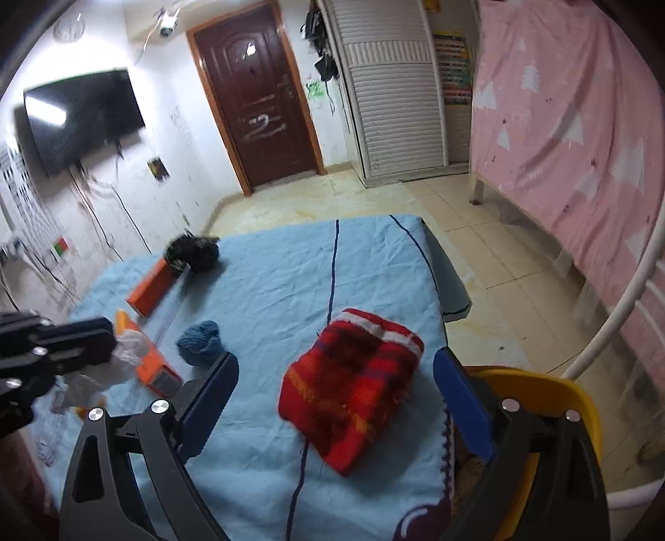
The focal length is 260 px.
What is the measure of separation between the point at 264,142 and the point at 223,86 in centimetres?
77.9

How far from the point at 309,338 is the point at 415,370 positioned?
0.235ft

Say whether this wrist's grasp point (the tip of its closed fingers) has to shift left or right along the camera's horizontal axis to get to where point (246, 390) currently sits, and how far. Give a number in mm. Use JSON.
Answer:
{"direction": "left", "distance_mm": 56}

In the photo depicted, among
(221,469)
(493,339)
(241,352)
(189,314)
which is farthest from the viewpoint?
(493,339)

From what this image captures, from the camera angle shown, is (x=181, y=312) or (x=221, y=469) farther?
(x=181, y=312)

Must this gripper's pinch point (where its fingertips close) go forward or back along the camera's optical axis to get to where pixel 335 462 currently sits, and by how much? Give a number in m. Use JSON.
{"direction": "back", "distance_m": 0.029}

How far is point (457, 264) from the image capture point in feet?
4.01

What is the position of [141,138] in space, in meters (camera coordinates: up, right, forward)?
(1.036, -1.368, 1.203)

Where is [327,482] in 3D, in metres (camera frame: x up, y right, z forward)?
(-0.096, -0.003, 0.097)

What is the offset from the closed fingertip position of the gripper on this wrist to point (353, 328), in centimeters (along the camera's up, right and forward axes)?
(1.3, 0.9, 0.3)

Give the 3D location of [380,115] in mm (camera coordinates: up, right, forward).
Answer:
(1294, 359, 1626)

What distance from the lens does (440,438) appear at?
0.10 meters

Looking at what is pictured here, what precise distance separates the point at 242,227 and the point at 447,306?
2.01 meters

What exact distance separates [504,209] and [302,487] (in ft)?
5.95

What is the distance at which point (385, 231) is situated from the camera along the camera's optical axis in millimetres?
231

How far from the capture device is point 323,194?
2134 millimetres

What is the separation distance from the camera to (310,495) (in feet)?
0.30

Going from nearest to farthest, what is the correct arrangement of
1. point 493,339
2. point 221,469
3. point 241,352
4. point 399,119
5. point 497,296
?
point 221,469
point 241,352
point 493,339
point 497,296
point 399,119

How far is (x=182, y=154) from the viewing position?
179.3 cm

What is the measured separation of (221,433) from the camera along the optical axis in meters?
0.12

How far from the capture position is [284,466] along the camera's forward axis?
10.6 centimetres

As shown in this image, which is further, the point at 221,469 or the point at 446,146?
the point at 446,146

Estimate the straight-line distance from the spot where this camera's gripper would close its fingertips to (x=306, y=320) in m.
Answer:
0.05

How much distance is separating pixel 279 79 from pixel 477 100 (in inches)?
69.73

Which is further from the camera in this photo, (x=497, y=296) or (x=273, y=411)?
(x=497, y=296)

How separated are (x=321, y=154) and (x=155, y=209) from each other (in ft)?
5.55

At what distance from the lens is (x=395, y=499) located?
8.5 cm
